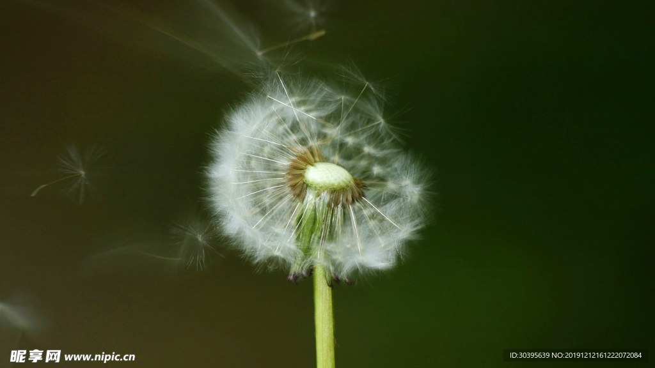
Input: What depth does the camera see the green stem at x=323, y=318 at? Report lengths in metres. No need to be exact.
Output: Approximately 0.13m.
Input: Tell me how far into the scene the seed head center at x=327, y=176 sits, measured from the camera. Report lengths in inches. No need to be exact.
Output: Approximately 5in.
